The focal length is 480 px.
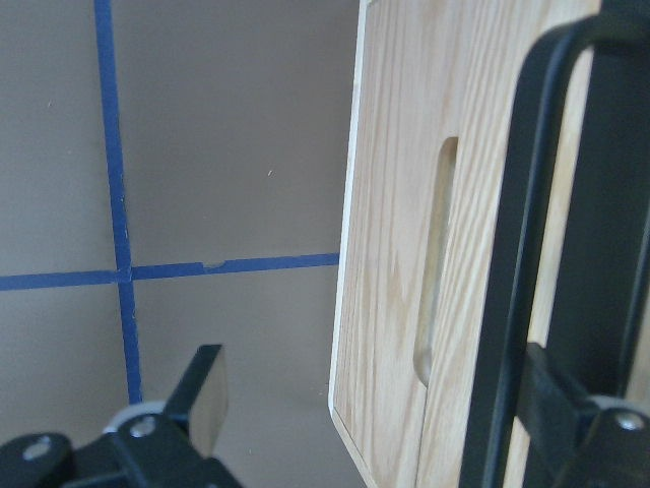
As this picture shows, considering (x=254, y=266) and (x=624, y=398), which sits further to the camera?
(x=254, y=266)

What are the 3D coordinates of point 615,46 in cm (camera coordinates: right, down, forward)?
(7.1, -4.9, 11.9)

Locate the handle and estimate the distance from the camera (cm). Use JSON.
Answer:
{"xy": [508, 255], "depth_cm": 12.6}

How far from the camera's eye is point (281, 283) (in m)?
0.38

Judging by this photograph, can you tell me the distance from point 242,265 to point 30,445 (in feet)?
0.89

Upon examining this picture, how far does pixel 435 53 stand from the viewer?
23.6 centimetres

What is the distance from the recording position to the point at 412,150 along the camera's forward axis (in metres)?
0.26

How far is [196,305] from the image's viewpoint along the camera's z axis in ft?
1.18

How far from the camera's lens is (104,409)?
14.01 inches

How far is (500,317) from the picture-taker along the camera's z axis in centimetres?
12.8

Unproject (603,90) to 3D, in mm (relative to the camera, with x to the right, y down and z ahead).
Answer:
(74, -41, 129)

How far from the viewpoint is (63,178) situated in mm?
317

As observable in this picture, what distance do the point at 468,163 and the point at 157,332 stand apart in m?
0.26

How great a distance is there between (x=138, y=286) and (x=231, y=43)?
184 mm

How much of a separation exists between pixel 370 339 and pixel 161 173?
7.24 inches

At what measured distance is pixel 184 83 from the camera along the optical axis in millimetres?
325

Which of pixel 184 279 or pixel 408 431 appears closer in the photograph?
pixel 408 431

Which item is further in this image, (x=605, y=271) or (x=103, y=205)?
(x=103, y=205)
